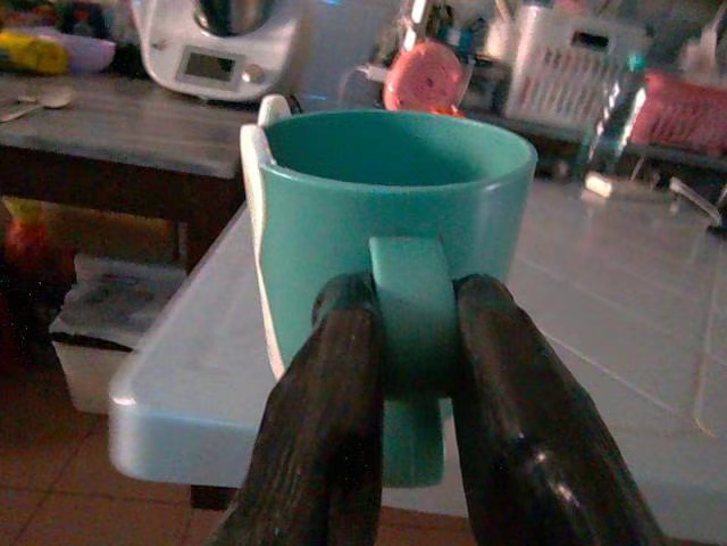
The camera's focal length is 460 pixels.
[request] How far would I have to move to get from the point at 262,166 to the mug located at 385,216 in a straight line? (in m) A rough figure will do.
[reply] 0.03 metres.
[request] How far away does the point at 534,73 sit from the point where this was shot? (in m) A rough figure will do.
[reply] 0.83 metres.
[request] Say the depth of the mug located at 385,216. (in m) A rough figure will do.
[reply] 0.09 metres.
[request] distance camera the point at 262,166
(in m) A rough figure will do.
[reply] 0.11 metres.
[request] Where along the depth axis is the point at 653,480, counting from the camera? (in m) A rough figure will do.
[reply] 0.22 metres.
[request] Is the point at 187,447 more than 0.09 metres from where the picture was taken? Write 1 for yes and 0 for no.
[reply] 1
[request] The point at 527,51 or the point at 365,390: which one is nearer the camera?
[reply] The point at 365,390.
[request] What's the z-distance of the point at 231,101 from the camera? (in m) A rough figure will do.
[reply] 0.94 metres.
